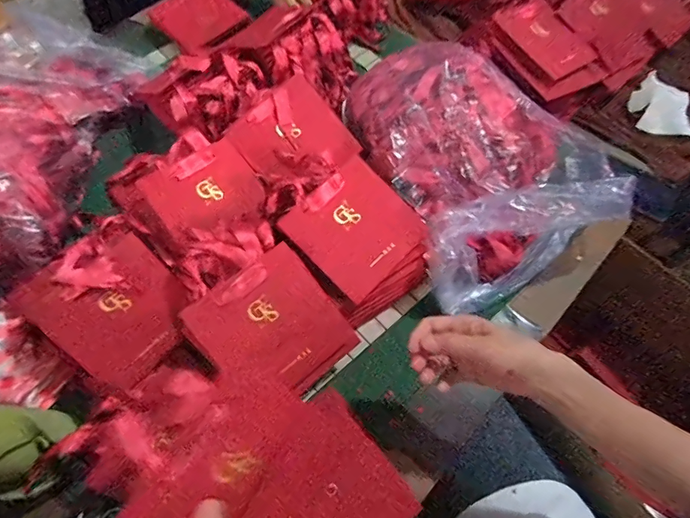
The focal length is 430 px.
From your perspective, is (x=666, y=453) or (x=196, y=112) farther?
(x=196, y=112)

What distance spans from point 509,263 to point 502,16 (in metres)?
0.400

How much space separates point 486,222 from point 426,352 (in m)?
0.200

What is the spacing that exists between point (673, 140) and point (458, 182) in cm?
43.8

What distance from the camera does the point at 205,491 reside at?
0.319m

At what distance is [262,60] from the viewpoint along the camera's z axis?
26.17 inches

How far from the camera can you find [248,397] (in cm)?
48.3

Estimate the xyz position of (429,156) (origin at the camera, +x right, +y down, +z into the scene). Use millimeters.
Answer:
(112, -137, 576)

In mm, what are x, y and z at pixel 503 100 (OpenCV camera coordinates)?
(213, -213, 581)

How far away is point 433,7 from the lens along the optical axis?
2.724 ft

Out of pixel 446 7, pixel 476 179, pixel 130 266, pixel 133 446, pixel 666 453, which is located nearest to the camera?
pixel 133 446

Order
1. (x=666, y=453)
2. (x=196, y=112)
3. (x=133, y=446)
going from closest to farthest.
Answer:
(x=133, y=446), (x=666, y=453), (x=196, y=112)

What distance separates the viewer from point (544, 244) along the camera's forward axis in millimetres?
585

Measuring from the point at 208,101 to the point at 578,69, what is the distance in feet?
1.886

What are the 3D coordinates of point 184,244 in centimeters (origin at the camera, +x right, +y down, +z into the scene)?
(-19.7, -1.8, 52.4)

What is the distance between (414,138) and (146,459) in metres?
0.470

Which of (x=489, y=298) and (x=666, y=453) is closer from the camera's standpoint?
(x=666, y=453)

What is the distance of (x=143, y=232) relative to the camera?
53.5cm

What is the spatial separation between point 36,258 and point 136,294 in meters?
0.138

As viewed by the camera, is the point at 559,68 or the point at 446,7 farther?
the point at 446,7

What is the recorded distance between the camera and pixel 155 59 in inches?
32.12

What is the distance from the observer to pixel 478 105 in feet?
1.906

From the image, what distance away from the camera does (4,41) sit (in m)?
0.632
